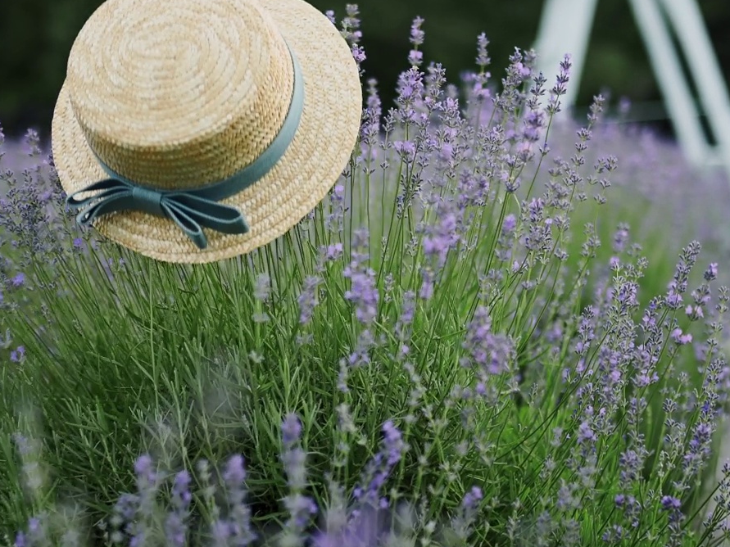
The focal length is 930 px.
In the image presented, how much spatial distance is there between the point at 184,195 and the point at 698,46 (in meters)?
6.00

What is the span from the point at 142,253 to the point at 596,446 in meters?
1.06

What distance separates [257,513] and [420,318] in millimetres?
534

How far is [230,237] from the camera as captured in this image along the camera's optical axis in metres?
1.94

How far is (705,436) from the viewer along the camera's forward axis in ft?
6.19

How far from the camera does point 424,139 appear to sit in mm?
2256

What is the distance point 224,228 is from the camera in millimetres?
1891

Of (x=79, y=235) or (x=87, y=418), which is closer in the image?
(x=87, y=418)

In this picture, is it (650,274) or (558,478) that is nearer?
(558,478)

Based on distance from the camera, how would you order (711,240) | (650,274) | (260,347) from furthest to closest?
(711,240) > (650,274) > (260,347)

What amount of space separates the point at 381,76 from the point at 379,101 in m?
12.3

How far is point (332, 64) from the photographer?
2.17m

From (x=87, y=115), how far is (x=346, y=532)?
0.98 m

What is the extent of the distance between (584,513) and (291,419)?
0.87m

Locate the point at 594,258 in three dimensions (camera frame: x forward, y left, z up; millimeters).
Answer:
(3615, -886, 59)

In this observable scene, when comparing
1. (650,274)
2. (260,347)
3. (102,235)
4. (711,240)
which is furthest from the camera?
(711,240)

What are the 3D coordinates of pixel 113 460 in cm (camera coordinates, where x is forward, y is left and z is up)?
(176, 48, -35)

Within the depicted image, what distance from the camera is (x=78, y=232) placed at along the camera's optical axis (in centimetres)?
219

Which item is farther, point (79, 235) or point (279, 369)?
point (79, 235)

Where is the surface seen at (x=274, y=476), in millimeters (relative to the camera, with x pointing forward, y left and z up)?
(1720, 168, -375)

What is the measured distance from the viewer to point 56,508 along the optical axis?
5.83 ft

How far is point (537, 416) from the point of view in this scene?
2.15m

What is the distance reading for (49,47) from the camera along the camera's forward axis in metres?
13.4
